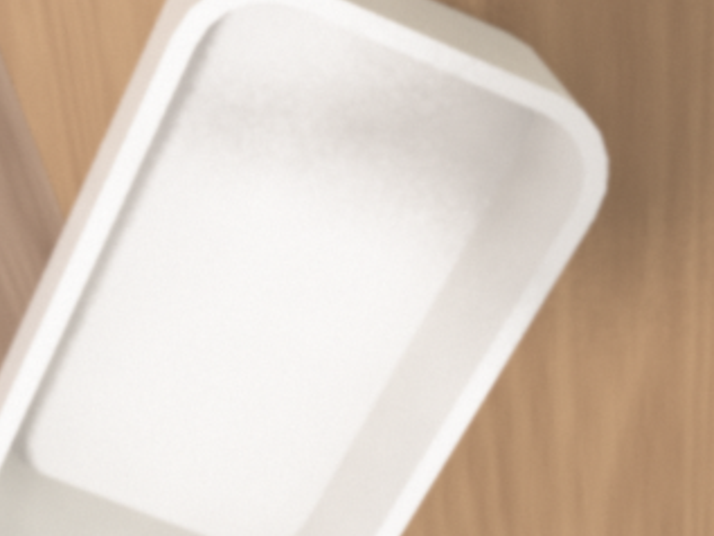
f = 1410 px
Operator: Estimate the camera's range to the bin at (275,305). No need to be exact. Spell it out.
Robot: forty-nine centimetres
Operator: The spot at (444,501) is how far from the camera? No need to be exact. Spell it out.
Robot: fifty-four centimetres
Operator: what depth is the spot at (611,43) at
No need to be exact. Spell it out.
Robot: forty-seven centimetres
